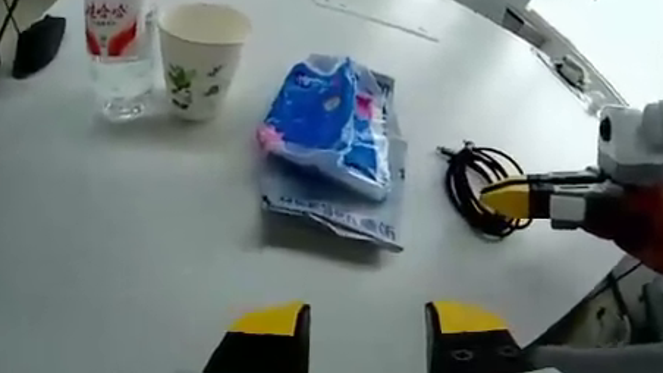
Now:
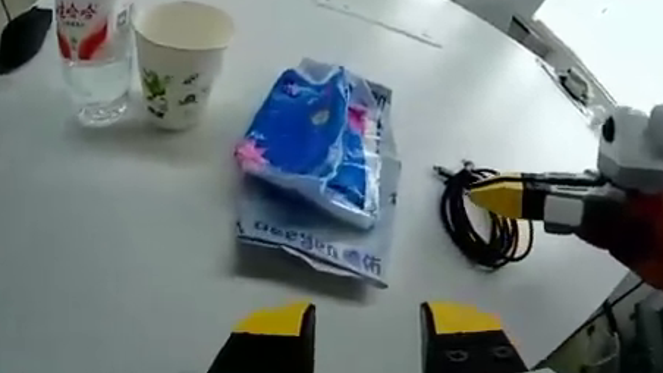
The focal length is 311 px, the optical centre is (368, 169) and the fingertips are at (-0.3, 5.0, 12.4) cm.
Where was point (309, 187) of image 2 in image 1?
[327, 163]
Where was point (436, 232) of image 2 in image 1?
[443, 204]
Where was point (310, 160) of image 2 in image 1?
[325, 140]
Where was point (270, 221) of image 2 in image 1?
[293, 194]
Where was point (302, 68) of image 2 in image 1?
[311, 61]
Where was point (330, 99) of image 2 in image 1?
[339, 87]
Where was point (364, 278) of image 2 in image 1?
[380, 242]
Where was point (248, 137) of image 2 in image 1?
[267, 123]
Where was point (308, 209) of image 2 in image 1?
[326, 184]
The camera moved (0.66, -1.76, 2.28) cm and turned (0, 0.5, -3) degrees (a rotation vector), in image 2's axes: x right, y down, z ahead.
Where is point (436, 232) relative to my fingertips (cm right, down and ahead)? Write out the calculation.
In image 1: (443, 204)
Lens distortion: too large to triangulate
Depth ≈ 26.8 cm
Right of the camera ≈ 6.0 cm
Down from the camera ≈ 5.6 cm
Offset = (right, down, depth) - fingertips = (6.0, 5.6, 26.8) - (-0.3, 5.0, 12.4) = (6.3, 0.6, 14.4) cm
Between the fingers? no
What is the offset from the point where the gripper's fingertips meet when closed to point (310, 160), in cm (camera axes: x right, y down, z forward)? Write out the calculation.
In image 1: (325, 140)
Lens distortion: small
With the camera's turn undone = (325, 140) rotated by (0, -0.5, 3) degrees = (324, 138)
Disparity in y = 138 - 160 = -22 px
Pixels from centre = 138 - 169 = -31 px
Depth = (focal length * move down - pixels from centre * move ahead) / disparity = (311 * (-1.76) - (-31) * 2.28) / (-22) = (-547.36 - (-70.68)) / (-22) = -476.68 / (-22) = 21.7 cm
Right of the camera = (x - centre x) * depth / focal length = (310 - 368) * 21.7 / 311 = -4.0 cm
Down from the camera = (y - centre y) * depth / focal length = (160 - 169) * 21.7 / 311 = -0.6 cm
Offset = (right, down, depth) - fingertips = (-4.0, -0.6, 21.7) - (-0.3, 5.0, 12.4) = (-3.7, -5.6, 9.3) cm
Between the fingers? no
